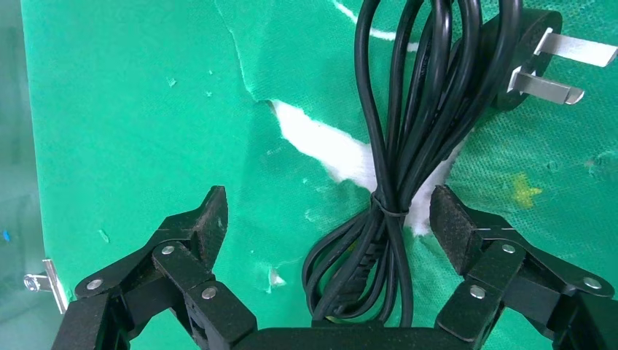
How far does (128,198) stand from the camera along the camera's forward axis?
0.911ft

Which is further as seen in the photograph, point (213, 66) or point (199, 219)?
point (213, 66)

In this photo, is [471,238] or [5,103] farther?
[5,103]

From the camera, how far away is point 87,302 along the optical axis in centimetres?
8.5

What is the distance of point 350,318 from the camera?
0.660ft

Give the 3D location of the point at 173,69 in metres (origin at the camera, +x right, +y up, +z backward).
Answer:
(-0.092, 0.074, -0.214)

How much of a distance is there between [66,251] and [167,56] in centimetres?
28.8

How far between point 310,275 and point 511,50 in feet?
0.516

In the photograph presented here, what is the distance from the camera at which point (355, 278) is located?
0.588 ft

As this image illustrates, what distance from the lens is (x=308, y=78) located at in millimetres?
175

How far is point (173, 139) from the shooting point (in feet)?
0.763

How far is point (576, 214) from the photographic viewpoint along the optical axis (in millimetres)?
142

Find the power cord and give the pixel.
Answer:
(408, 138)

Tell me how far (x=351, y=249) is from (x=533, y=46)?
12.5 cm

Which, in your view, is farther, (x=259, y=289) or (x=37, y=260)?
(x=37, y=260)

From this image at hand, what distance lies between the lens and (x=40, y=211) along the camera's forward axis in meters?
0.359

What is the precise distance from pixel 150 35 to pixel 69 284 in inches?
13.26

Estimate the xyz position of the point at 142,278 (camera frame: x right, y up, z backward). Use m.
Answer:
(-0.053, -0.032, -0.100)
